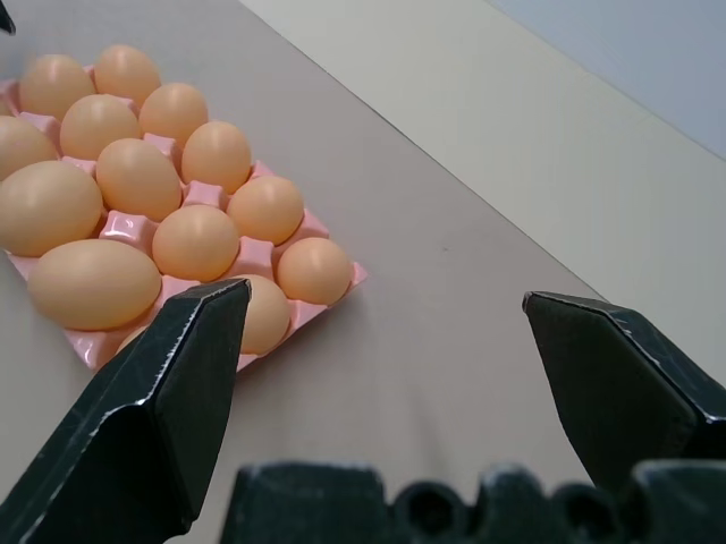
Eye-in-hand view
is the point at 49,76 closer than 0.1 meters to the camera no
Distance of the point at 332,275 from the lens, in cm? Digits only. 22.1
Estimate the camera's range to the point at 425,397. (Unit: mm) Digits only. 229
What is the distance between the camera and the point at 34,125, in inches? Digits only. 9.6
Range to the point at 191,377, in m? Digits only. 0.066
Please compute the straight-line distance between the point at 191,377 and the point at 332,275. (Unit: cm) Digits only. 15.6
